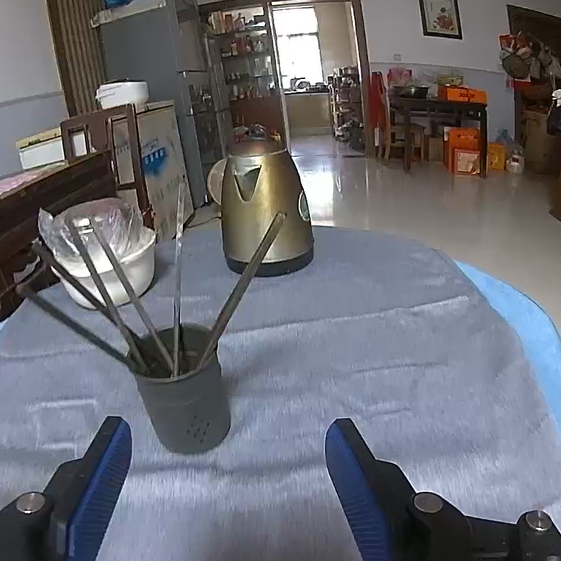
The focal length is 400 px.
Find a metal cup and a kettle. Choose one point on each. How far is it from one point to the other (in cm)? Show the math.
Metal cup: at (186, 409), depth ~ 32.7 cm
Kettle: at (259, 182), depth ~ 54.9 cm
Difference in the image plane ~ 27.9 cm
Depth difference = 54.9 - 32.7 = 22.2 cm
Distance = sqrt(difference in the image plane**2 + depth difference**2) = sqrt(27.9**2 + 22.2**2) = 35.7 cm
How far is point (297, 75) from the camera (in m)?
3.859
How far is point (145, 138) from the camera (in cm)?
207.9
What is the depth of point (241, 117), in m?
4.117
